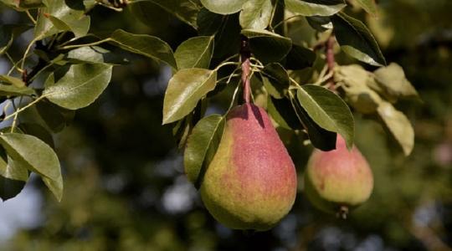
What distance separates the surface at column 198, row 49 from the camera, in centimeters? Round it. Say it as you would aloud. Ninety-six centimetres
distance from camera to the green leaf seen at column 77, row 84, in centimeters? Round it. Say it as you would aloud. Ninety-six centimetres
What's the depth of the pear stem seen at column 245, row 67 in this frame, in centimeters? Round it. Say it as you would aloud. Ninety-seven centimetres
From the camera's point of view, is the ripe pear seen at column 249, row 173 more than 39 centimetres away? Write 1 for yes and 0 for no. 1
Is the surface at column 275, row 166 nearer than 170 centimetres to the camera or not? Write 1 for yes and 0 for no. 1
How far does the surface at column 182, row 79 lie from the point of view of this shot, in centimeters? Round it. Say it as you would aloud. Ninety-two centimetres
